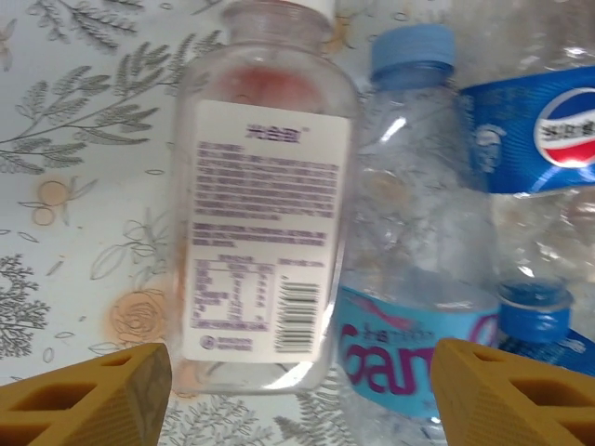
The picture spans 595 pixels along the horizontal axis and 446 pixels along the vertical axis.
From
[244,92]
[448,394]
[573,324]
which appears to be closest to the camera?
[448,394]

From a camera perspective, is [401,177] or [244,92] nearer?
[244,92]

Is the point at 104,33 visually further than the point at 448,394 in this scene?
Yes

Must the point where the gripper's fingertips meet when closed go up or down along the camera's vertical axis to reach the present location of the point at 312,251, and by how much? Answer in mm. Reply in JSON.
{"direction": "up", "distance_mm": 25}

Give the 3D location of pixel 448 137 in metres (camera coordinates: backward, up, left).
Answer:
(-0.145, 0.034, -0.062)

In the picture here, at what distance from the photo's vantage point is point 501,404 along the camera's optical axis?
6.3 cm

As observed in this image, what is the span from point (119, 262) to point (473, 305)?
0.476ft

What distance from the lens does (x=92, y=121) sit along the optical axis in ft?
0.497

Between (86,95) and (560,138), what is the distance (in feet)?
0.591

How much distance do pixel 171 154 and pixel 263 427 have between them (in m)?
0.147

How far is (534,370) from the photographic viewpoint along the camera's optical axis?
7.2cm

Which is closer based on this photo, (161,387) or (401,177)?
(161,387)

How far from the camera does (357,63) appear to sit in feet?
0.536

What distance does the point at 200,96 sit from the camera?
11.7 centimetres

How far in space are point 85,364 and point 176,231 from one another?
2.19 inches

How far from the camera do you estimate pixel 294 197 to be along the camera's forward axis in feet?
0.422

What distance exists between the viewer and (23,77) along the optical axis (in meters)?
0.144

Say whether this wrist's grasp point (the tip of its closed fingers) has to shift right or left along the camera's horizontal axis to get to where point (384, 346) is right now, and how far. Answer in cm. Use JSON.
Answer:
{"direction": "right", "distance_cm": 2.9}

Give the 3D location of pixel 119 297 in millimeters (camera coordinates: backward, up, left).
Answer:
(-167, -34, 80)

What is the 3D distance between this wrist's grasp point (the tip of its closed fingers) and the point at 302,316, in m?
0.045

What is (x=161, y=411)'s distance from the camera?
0.295ft

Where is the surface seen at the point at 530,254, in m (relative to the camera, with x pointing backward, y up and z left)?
(-0.150, -0.013, -0.098)

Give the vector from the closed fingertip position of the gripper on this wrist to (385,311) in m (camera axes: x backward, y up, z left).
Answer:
(-0.033, 0.004, -0.030)

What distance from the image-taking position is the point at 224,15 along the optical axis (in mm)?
151

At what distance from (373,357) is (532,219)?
81mm

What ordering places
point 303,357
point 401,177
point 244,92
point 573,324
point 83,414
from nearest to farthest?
1. point 83,414
2. point 244,92
3. point 303,357
4. point 401,177
5. point 573,324

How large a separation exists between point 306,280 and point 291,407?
0.310ft
